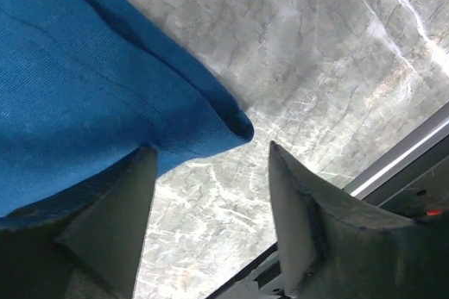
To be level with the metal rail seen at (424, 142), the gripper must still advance 0.023 m.
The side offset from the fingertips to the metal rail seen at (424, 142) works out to 0.113 m right.
